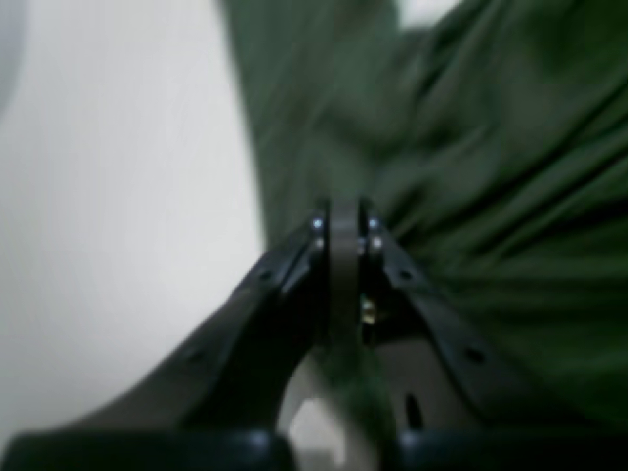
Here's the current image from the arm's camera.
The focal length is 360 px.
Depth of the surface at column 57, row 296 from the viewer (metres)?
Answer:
about 0.204 metres
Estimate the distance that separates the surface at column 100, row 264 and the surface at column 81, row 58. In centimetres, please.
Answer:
about 13.7 centimetres
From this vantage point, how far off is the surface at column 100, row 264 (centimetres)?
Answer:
about 20.5 centimetres
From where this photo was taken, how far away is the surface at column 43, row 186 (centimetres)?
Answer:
about 22.2 centimetres
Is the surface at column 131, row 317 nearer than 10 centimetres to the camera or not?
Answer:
no
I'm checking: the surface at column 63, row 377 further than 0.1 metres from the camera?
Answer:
yes
